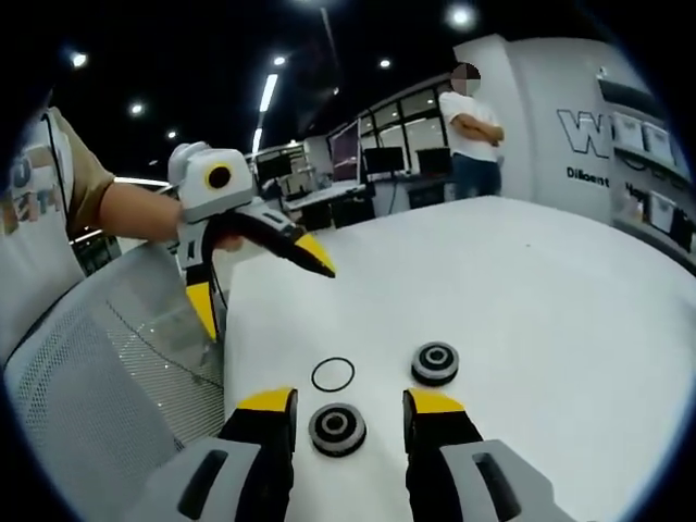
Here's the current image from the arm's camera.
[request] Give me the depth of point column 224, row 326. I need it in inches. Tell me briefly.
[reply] About 13.5 inches.
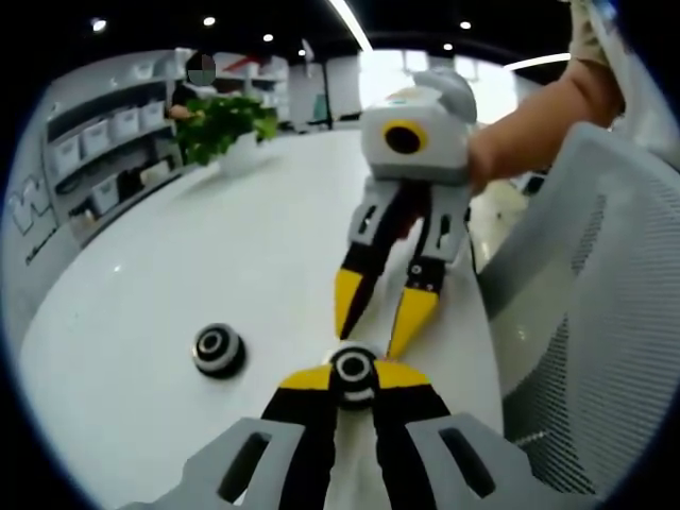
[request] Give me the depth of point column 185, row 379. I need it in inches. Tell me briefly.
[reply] About 5.0 inches.
